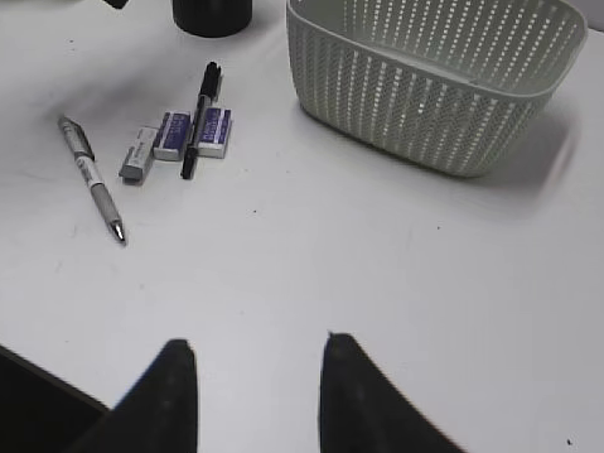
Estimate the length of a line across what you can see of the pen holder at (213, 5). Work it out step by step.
Physical size: about 7.2 cm
Opposite edges: (173, 7), (251, 7)
Apparent size = 251 - 173 = 78 px
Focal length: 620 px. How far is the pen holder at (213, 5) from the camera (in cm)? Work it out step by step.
Depth = focal length * physical size / apparent size = 620 * 7.2 / 78 = 57.2 cm
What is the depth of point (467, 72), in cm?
55.2
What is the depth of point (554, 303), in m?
0.406
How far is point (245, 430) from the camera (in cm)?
34.5
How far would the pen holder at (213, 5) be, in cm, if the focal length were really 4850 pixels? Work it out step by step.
Depth = focal length * physical size / apparent size = 4850 * 7.2 / 78 = 447.7 cm
